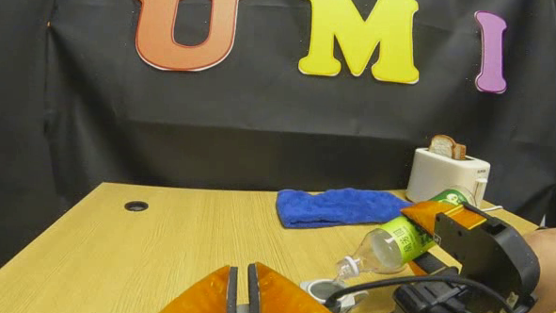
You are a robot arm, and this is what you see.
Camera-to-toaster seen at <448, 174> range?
It's 62.3 centimeters away.
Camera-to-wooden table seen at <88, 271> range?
It's 33.4 centimeters away.
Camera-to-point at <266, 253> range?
It's 48.8 centimeters away.
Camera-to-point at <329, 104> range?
It's 76.0 centimeters away.
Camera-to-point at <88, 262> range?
It's 35.7 centimeters away.
